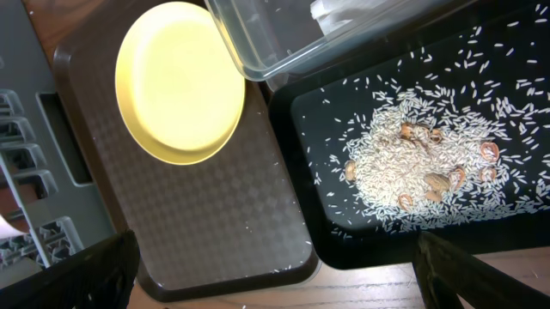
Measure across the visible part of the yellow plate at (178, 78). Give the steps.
Actual size ≈ 18.4 cm
Opposite edges: (140, 16), (212, 155)
Size in pixels = sqrt((212 - 140)^2 + (155 - 16)^2) = 157 px
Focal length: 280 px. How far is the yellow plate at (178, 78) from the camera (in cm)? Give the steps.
Distance from the camera = focal length * actual size / size in pixels = 280 * 18.4 / 157 = 32.8 cm
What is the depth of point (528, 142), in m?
0.230
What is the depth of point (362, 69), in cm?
26.6
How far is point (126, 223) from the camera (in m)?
0.421
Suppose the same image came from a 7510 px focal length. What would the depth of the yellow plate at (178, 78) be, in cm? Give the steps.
Distance from the camera = focal length * actual size / size in pixels = 7510 * 18.4 / 157 = 880.2 cm
